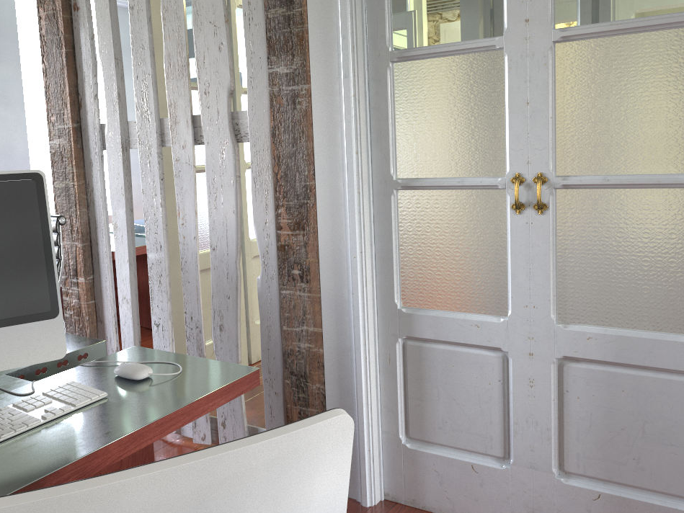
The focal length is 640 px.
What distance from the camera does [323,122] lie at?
2129mm

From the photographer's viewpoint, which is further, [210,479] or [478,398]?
[478,398]

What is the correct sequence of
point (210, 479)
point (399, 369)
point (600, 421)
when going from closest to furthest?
point (210, 479) → point (600, 421) → point (399, 369)

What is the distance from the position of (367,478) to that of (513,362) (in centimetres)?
68

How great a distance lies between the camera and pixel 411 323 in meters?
2.14

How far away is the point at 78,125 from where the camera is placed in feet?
9.27

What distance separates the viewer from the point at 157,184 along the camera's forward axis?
8.67 feet

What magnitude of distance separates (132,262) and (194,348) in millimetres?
486

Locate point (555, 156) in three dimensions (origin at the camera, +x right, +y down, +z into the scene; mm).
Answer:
(612, -287, 1826)

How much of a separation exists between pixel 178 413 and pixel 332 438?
0.60 meters

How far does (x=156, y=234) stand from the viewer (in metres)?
2.69

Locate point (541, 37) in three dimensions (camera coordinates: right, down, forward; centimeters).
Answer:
(56, -62, 177)

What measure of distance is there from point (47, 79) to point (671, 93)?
252 centimetres

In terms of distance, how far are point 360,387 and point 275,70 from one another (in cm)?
113

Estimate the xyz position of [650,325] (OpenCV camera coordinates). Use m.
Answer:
(0.85, 0.19, 1.78)

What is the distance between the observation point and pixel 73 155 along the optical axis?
2.82 meters

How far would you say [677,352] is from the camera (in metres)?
1.74

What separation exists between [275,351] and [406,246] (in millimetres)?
701

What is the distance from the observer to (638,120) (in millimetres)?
1701

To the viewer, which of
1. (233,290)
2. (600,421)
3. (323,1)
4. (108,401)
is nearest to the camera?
(108,401)

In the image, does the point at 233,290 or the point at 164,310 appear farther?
the point at 164,310

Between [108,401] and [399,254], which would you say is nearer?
[108,401]

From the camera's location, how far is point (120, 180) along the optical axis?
2.75 metres
